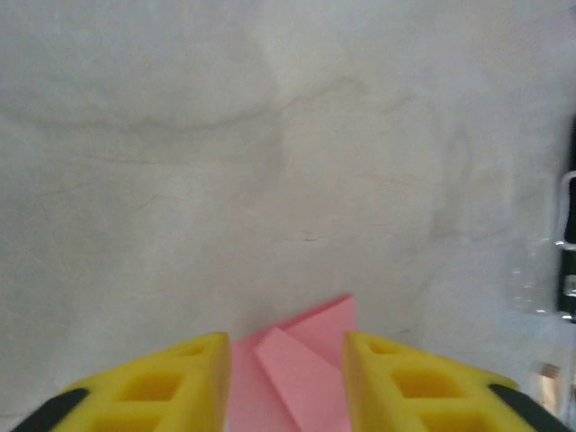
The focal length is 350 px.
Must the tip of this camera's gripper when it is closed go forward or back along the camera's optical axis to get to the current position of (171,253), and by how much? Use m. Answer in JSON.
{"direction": "forward", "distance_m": 0.065}

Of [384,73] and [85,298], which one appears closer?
[85,298]

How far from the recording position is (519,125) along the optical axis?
380 millimetres

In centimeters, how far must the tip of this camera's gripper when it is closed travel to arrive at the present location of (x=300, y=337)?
12.0

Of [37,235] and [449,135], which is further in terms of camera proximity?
[449,135]

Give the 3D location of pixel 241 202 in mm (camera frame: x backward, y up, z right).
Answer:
(-178, 7, -21)

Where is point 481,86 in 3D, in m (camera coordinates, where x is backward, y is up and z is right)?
(-0.321, 0.120, 0.182)

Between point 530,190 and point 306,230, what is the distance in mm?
346

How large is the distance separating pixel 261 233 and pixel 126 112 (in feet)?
0.28

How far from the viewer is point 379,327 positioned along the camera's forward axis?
25.1cm

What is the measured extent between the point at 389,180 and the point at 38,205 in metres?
0.20

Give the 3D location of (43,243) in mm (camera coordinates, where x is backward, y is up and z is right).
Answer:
(-129, -10, -88)

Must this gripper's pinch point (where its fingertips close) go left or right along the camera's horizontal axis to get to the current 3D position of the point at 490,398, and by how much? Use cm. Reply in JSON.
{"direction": "right", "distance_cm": 3.4}

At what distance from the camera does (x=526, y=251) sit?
412mm

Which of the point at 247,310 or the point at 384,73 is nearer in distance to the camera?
the point at 247,310

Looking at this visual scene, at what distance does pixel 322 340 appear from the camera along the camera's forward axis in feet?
0.71

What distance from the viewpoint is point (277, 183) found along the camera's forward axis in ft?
0.63

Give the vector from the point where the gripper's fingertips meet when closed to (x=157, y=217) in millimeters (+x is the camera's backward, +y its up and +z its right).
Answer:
(-60, 35, -55)

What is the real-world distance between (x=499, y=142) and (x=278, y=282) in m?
0.29

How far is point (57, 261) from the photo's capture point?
132 mm

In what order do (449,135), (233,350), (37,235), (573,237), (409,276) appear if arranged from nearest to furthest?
(37,235)
(233,350)
(409,276)
(449,135)
(573,237)

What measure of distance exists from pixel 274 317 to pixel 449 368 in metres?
0.13

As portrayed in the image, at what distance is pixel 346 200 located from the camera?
0.732ft

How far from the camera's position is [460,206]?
0.31 meters

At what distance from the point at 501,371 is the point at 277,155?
0.38 meters

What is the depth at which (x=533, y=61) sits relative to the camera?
39.3 centimetres

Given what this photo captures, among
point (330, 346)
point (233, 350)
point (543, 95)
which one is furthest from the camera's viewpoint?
point (543, 95)
